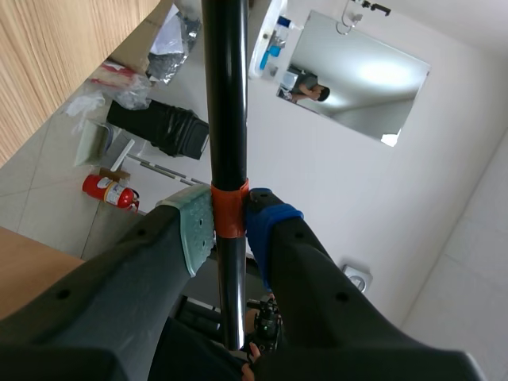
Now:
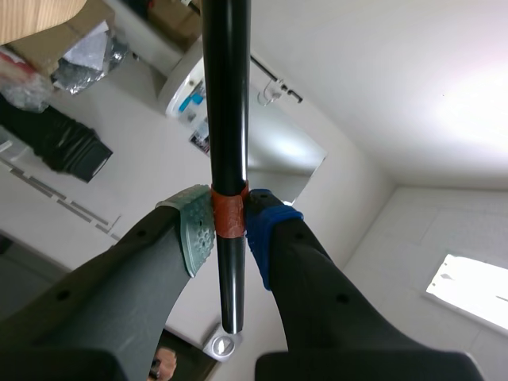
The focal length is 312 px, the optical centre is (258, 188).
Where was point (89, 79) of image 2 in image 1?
[175, 65]
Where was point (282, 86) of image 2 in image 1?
[364, 3]
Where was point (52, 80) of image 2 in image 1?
[148, 76]
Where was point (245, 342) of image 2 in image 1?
[375, 282]
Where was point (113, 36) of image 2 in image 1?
[183, 16]
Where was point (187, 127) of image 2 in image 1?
[272, 83]
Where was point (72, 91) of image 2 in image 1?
[165, 80]
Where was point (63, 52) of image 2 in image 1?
[150, 47]
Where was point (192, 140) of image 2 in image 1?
[280, 95]
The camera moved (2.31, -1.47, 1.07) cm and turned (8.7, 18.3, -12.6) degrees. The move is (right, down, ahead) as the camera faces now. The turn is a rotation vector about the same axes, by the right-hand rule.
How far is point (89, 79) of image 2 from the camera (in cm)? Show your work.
In image 1: (175, 65)
Lens distortion: small
Corrected for the turn = (175, 65) rotated by (-8.7, -18.3, 12.6) degrees = (91, 77)
Disparity in x = 91 − 89 = 2 px, too small to triangulate
Estimated depth ≈ 168.3 cm
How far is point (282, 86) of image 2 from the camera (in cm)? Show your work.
In image 1: (364, 3)
Lens distortion: small
Corrected for the turn = (364, 3) rotated by (-8.7, -18.3, 12.6) degrees = (285, 85)
Disparity in x = 285 − 282 = 3 px, too small to triangulate
Estimated depth ≈ 148.0 cm
